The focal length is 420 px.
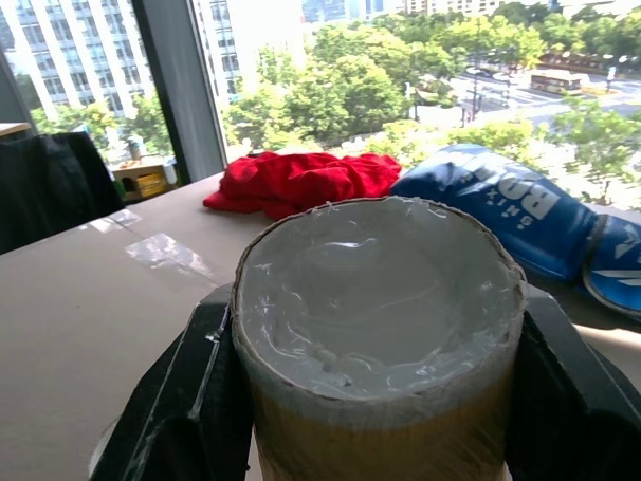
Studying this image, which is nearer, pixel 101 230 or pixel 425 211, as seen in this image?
pixel 425 211

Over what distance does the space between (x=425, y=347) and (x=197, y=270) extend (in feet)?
1.418

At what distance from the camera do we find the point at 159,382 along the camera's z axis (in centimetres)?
6.3

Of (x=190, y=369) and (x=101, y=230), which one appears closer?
(x=190, y=369)

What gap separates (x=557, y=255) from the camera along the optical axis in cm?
33.7

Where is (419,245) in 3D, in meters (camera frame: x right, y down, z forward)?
(0.020, 0.001, 0.085)

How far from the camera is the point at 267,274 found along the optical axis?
0.081m

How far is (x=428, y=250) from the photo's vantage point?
0.084 meters

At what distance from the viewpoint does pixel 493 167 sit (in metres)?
0.387

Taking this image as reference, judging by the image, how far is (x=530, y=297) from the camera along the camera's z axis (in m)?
0.074

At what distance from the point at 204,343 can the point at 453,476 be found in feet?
0.153

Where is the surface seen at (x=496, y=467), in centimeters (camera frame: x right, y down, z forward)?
(3.1, 4.0, 7.2)

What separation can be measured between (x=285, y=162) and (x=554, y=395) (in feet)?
1.844

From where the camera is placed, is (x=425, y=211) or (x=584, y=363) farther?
(x=425, y=211)

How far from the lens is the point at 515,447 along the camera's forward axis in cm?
6.9

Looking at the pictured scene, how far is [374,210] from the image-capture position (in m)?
0.093

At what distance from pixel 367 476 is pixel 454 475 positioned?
0.049 feet

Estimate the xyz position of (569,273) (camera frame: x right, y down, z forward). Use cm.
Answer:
(20.2, 2.7, 33.3)

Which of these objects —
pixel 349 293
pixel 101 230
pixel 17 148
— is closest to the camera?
pixel 349 293

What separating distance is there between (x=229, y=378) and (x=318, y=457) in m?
0.019

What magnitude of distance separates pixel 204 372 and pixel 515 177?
14.46 inches

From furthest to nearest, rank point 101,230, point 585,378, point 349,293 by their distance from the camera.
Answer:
point 101,230, point 349,293, point 585,378

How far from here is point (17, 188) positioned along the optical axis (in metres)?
0.892
